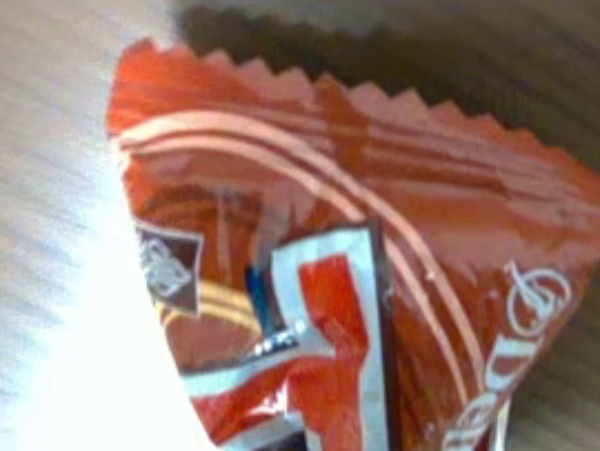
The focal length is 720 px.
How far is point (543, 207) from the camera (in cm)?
7.8
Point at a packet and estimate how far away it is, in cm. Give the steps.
Pixel: (376, 238)
Edge pixels: (127, 193), (512, 392)
Size in pixels = √((512 - 127)² + (392 - 193)²) = 433 px
Physical size ≈ 4.8 cm
Depth = focal length × physical size / size in pixels = 720 × 4.8 / 433 = 8.0 cm
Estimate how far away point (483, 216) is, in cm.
7.7
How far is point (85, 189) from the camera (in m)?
0.092
